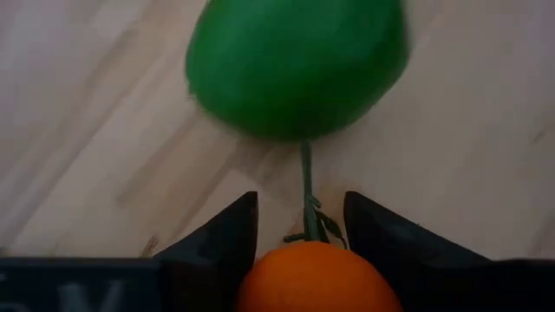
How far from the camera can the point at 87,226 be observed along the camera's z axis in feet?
0.459

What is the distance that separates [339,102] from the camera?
0.289 ft

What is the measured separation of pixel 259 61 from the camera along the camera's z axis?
3.16 inches

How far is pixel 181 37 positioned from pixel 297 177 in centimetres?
9.8

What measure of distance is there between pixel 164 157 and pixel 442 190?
0.452 feet

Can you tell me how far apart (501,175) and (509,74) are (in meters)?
0.051

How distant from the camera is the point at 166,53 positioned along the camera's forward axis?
0.496 ft

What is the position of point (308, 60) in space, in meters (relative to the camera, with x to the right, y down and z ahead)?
(0.008, -0.027, 0.078)

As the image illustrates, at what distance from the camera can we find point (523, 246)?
12.7 centimetres

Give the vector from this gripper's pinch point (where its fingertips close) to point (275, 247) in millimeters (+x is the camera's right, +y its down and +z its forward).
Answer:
(-12, 23, 24)

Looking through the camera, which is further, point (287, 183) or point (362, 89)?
point (287, 183)

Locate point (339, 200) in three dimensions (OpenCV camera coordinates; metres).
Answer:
(0.029, 0.020, 0.135)

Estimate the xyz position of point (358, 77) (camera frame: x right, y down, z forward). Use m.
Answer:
(0.024, -0.024, 0.084)

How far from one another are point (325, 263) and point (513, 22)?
16.5 cm

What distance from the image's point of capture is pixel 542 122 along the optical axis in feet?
0.442

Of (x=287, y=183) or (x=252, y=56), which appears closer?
(x=252, y=56)

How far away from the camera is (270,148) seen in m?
0.140

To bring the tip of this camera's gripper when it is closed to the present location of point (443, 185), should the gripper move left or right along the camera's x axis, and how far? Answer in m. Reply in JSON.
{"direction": "right", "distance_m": 0.068}

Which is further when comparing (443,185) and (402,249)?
(443,185)

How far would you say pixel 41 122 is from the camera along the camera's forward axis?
150mm

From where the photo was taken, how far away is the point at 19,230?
0.466 ft

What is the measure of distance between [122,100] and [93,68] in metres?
0.027

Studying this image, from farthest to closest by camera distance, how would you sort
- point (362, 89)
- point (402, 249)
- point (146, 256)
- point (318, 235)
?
1. point (146, 256)
2. point (318, 235)
3. point (362, 89)
4. point (402, 249)

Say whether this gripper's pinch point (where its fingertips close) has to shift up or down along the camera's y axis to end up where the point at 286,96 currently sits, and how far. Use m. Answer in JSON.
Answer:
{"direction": "up", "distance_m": 0.038}

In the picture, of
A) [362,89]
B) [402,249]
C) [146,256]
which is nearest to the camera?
[402,249]

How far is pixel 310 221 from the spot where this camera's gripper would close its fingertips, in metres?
0.010

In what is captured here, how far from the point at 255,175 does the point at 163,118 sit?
57mm
